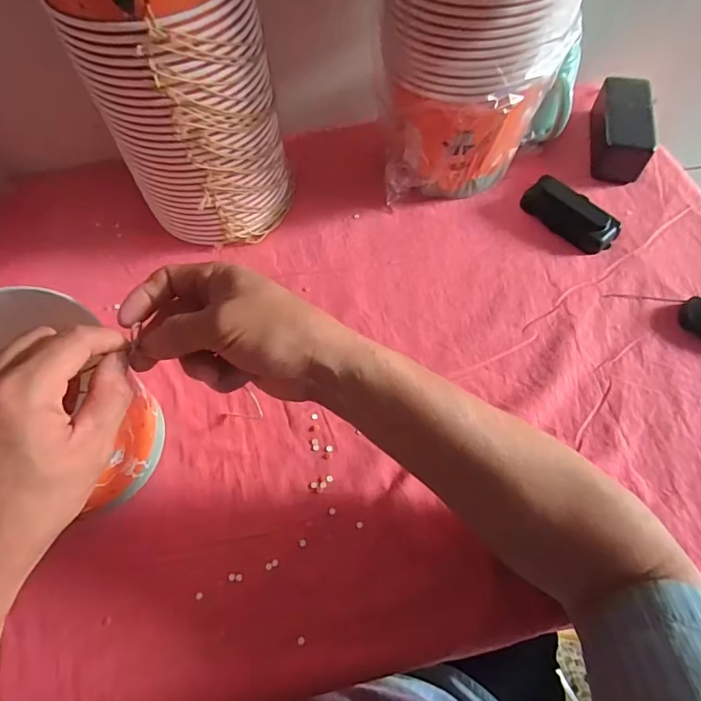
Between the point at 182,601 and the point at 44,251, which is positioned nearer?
the point at 182,601

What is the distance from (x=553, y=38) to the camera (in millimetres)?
386

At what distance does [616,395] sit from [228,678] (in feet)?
1.328

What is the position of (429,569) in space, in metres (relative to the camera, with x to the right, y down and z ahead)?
(0.064, 0.177, 0.375)

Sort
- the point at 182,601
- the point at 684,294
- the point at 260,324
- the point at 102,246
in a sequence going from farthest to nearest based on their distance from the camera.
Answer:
the point at 102,246 → the point at 684,294 → the point at 182,601 → the point at 260,324

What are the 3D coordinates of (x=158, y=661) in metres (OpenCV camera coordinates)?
(-0.145, 0.234, 0.348)

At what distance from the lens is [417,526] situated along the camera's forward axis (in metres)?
0.385

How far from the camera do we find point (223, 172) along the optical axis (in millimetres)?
447

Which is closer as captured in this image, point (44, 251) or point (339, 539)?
point (339, 539)

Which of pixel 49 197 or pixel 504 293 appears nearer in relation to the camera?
pixel 504 293

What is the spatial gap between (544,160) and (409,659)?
54.4cm

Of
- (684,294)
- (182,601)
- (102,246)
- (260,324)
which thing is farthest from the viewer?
(102,246)

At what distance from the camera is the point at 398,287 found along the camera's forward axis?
1.625 ft

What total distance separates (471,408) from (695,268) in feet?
1.225

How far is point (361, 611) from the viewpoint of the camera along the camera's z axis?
1.197 ft

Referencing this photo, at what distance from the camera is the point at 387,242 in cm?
52.2

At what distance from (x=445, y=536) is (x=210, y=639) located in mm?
199

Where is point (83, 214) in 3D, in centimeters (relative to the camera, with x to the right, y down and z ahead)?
(-31.5, -16.0, 54.4)

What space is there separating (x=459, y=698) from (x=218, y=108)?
24.19 inches

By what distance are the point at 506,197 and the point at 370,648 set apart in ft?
1.583

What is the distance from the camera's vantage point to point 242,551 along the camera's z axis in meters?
0.380

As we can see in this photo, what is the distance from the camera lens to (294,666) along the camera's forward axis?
0.346 meters

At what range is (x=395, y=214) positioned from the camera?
0.538m
